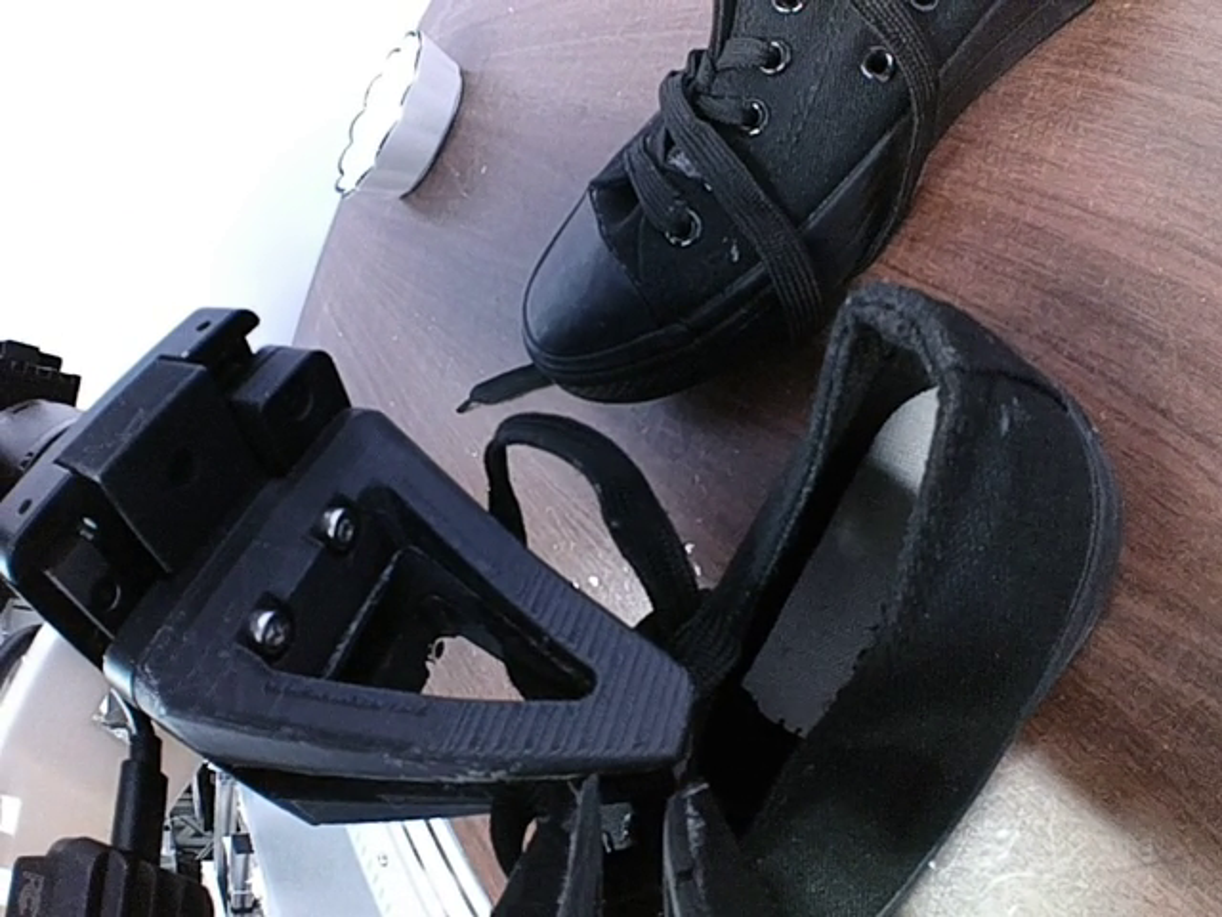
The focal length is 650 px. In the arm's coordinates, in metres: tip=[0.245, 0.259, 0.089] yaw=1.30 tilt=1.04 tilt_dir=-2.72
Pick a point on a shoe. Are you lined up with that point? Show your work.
Shoe: pixel (711, 249)
Where the gripper would land if it went straight down: (630, 801)
Offset right in the picture ≈ -0.003 m
Offset up in the picture ≈ 0.116 m
Picture right, in the arm's axes = (cos(yaw), sin(yaw)) = (cos(1.30), sin(1.30)) = (0.267, 0.964)
Picture up, in the arm's axes = (-sin(yaw), cos(yaw)) = (-0.964, 0.267)
Move = offset right × picture right + offset up × picture up = -0.003 × (0.267, 0.964) + 0.116 × (-0.964, 0.267) = (-0.113, 0.028) m
New position = tip + move = (0.245, 0.259) + (-0.113, 0.028) = (0.132, 0.287) m
Distance to move = √((-0.113)² + 0.028²) = 0.116 m
Lined up (within 0.02 m)? 0.116 ≥ 0.02, so no
